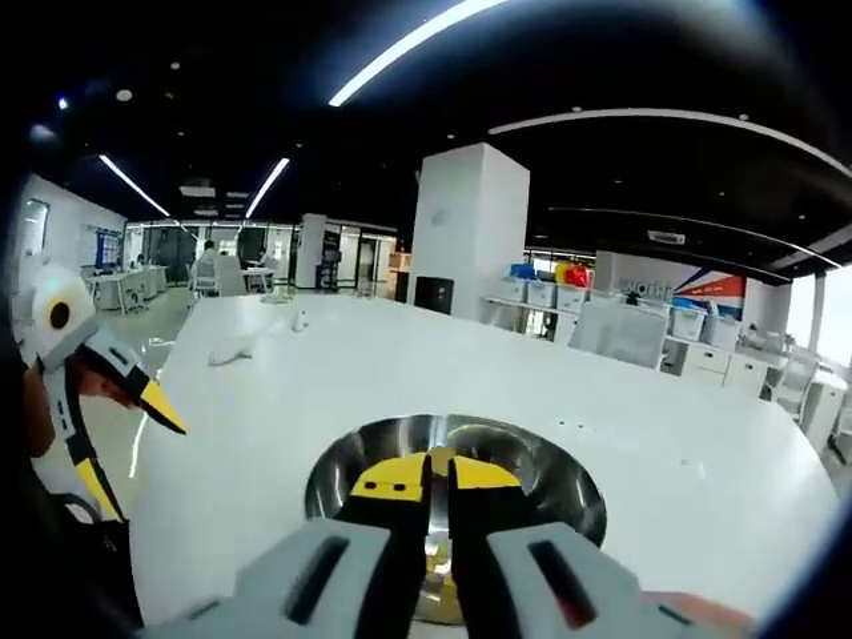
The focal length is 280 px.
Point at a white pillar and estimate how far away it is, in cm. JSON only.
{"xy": [466, 225], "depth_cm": 296.1}
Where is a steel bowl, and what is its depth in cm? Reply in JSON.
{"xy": [559, 485], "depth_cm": 16.9}
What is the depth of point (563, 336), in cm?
226.4
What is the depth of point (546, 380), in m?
0.623
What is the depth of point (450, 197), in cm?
310.6
